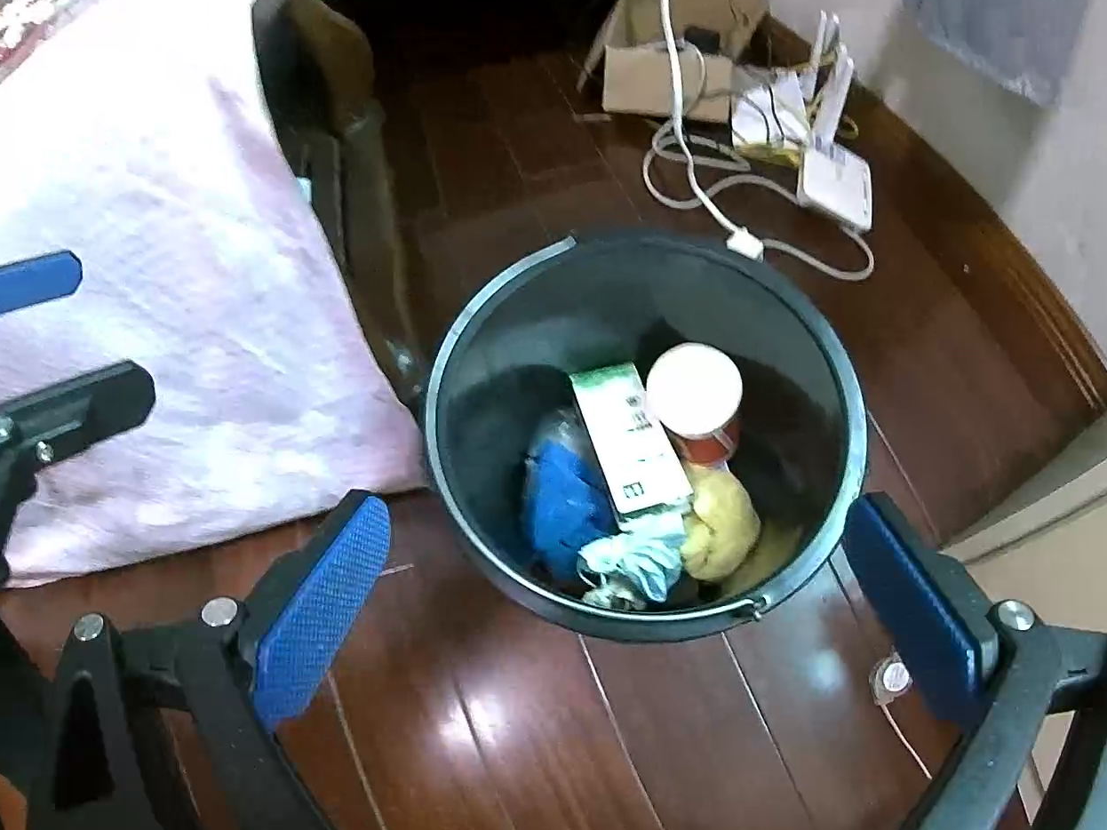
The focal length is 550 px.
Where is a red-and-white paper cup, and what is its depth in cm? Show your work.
Pixel: (696, 384)
Edges: (688, 460), (697, 344)
Size in pixels = √((697 − 688)² + (460 − 344)²) = 116 px
True size ≈ 8.6 cm
Depth = focal length × true size ÷ size in pixels = 550 × 8.6 ÷ 116 = 40.8 cm
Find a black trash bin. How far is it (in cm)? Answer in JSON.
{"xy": [587, 304], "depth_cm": 38.2}
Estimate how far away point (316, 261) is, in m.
0.27
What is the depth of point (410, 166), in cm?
76.0
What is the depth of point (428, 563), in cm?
45.7
